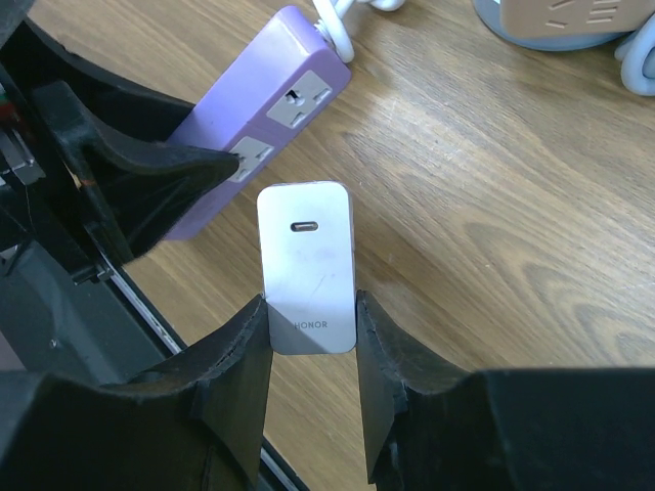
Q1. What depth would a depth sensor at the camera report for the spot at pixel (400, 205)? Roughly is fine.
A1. ~23 cm

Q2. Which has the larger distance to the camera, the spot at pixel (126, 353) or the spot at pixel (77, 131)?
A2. the spot at pixel (126, 353)

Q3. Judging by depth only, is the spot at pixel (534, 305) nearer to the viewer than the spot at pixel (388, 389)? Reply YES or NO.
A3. NO

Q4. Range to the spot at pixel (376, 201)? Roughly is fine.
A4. ~23 cm

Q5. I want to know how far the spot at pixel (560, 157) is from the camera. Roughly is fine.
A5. ~20 cm

